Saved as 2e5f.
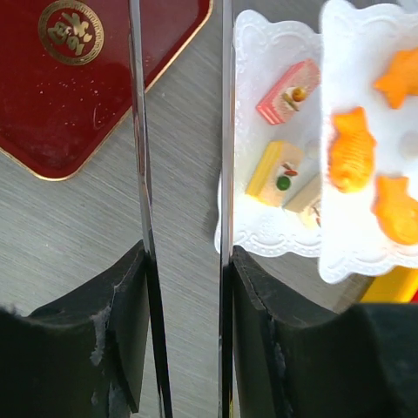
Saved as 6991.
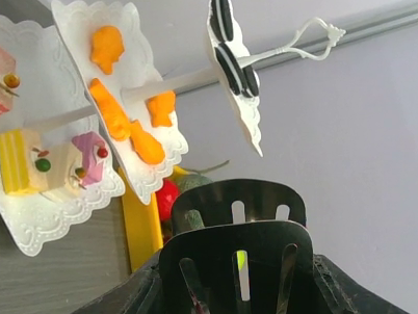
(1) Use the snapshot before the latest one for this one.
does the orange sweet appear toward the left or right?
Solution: right
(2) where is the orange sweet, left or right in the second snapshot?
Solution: left
